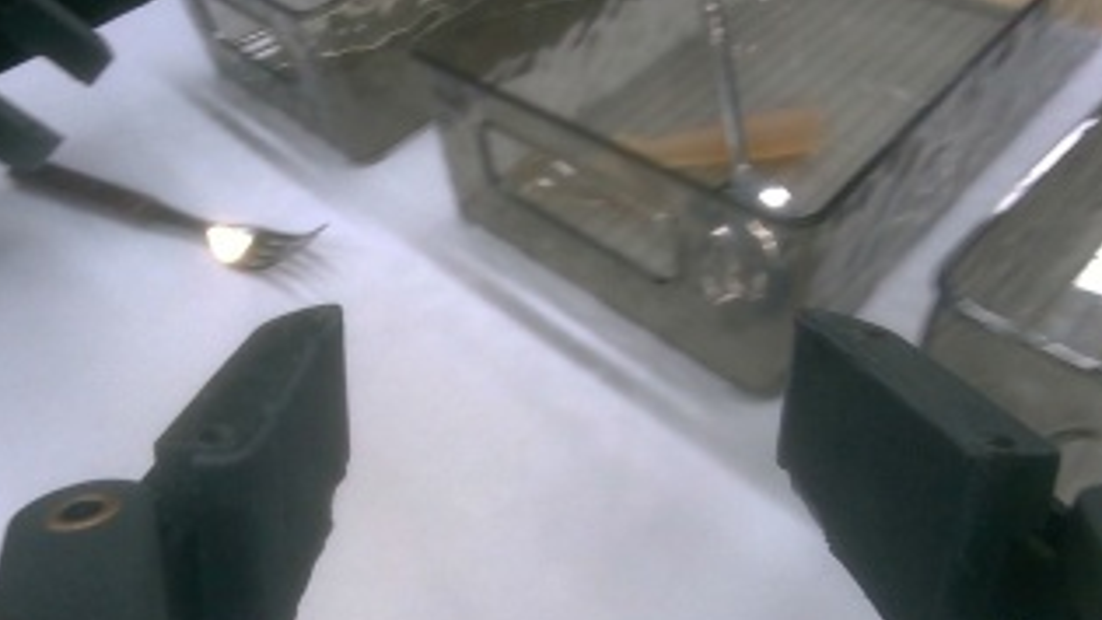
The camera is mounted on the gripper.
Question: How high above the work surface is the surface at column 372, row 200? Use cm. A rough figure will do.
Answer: 0 centimeters

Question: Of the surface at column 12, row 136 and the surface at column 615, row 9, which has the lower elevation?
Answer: the surface at column 615, row 9

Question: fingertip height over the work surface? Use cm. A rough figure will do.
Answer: 12 centimeters

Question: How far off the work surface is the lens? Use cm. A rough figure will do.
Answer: 21 centimeters

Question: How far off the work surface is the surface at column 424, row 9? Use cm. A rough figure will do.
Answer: 5 centimeters

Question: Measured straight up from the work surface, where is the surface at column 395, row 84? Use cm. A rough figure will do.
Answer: 3 centimeters

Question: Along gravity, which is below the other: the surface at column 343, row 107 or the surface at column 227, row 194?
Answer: the surface at column 227, row 194

